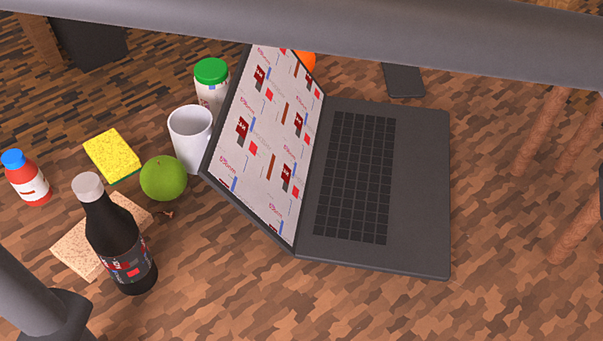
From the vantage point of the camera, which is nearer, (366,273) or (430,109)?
(366,273)

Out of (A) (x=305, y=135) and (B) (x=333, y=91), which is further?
(B) (x=333, y=91)

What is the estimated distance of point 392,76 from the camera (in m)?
0.999

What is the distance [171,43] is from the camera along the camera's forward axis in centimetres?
243.2

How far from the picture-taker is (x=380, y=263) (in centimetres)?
74.6

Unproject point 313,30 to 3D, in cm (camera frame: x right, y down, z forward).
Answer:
(0.6, -6.6, 24.3)

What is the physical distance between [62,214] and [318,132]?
441 millimetres

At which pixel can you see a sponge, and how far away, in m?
(112,156), 0.843 m

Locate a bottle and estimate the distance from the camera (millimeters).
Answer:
(26,177), 766 millimeters

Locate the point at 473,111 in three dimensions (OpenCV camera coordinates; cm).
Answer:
(32.0, -10.9, 95.3)

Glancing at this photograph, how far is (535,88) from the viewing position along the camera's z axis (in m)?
0.993

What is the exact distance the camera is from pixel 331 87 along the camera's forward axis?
0.990m

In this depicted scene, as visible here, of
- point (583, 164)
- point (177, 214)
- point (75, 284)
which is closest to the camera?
point (75, 284)

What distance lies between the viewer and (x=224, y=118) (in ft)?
2.254

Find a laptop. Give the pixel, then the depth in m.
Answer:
(333, 170), 0.850 m

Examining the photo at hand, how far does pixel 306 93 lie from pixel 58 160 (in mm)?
441

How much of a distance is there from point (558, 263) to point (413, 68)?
0.454 meters

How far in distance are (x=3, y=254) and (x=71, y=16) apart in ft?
0.869

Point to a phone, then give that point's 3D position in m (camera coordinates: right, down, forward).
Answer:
(403, 81), at (0.197, -0.173, 0.990)

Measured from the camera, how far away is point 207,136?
80.3cm

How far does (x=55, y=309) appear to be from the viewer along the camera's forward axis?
1.576 feet
